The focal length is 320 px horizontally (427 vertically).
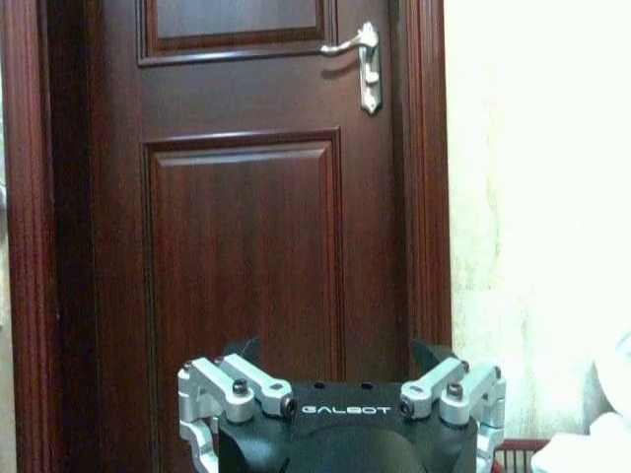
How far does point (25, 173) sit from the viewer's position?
0.580m

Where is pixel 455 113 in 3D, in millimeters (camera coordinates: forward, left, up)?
(587, -245, 176)

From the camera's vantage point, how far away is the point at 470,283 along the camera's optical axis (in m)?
0.585

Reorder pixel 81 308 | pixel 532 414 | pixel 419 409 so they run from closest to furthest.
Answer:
pixel 419 409
pixel 532 414
pixel 81 308

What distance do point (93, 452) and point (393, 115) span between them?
0.826 metres

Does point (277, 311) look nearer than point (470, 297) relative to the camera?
No

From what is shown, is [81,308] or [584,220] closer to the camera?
[584,220]

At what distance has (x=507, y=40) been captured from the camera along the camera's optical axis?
585 mm

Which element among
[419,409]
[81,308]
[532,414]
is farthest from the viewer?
[81,308]

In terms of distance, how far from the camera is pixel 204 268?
2.274 ft

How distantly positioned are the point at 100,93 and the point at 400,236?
68.4 centimetres

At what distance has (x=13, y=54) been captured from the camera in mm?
582

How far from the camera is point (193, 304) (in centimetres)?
69.4

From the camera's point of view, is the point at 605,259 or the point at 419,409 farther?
the point at 605,259

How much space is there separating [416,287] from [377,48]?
38.3 cm

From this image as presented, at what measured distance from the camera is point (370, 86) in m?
0.673

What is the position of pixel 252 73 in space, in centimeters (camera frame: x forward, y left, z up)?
(69.1, 14.9, 27.3)

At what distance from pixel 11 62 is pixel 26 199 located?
189 mm

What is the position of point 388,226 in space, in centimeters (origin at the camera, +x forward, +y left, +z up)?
(68.0, -14.3, 2.5)

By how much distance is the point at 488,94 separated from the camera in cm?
58.6

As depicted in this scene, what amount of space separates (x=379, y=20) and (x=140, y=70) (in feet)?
1.717

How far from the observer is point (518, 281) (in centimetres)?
58.3

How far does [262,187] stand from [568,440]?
0.648 m
